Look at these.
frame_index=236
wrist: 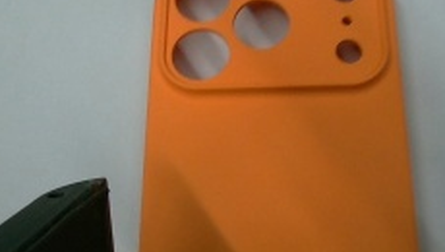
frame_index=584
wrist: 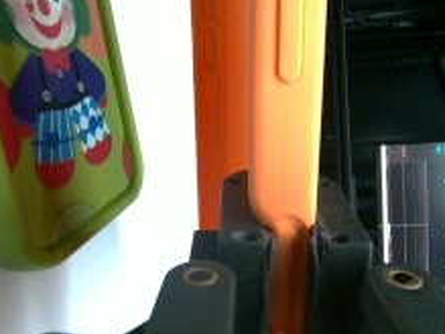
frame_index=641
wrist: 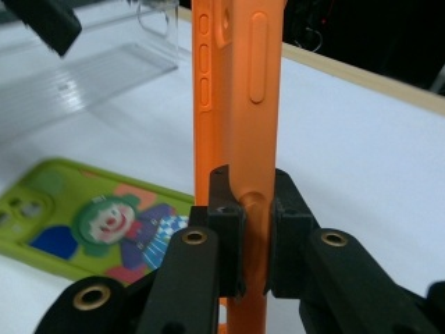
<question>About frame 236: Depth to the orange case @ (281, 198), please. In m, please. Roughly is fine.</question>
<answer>0.11 metres</answer>
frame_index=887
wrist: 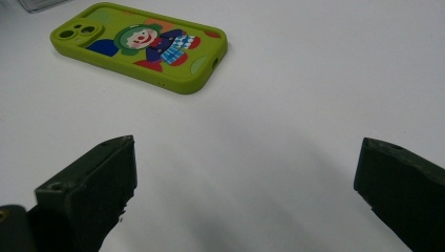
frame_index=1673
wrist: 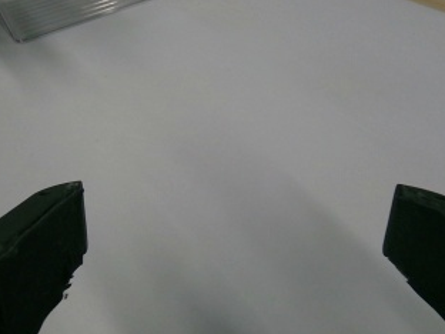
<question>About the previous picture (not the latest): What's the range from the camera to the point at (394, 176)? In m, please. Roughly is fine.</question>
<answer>0.07 metres</answer>
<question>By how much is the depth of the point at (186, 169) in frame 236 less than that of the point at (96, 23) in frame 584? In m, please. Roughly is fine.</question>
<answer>0.04 metres</answer>
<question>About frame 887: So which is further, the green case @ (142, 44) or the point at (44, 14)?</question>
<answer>The point at (44, 14)</answer>
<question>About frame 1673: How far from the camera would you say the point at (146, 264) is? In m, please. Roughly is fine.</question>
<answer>0.16 metres</answer>
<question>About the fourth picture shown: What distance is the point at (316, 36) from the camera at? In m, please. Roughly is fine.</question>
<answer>0.22 metres</answer>
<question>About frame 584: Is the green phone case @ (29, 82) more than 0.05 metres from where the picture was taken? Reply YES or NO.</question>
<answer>YES</answer>
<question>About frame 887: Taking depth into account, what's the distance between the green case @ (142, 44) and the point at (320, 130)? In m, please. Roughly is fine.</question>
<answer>0.16 metres</answer>
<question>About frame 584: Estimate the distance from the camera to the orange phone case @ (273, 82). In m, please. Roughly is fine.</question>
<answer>0.07 metres</answer>
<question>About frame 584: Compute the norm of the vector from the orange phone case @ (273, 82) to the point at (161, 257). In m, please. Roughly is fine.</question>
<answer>0.17 metres</answer>
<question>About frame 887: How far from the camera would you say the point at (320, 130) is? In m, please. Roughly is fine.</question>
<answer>0.16 metres</answer>
